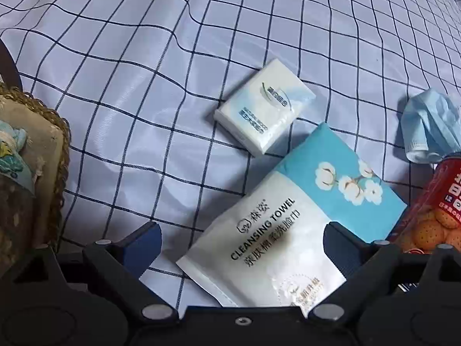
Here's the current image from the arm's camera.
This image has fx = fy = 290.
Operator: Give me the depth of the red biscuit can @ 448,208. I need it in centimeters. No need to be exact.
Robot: About 19 centimeters
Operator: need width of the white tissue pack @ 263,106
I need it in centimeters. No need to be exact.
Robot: About 5 centimeters
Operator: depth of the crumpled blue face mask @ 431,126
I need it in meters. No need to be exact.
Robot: About 0.26 meters
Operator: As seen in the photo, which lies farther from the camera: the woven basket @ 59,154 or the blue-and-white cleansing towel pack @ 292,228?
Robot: The blue-and-white cleansing towel pack
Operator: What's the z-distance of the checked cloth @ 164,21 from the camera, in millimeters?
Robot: About 227 millimeters
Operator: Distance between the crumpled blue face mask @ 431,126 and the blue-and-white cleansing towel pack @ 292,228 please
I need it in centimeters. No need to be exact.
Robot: About 20 centimeters
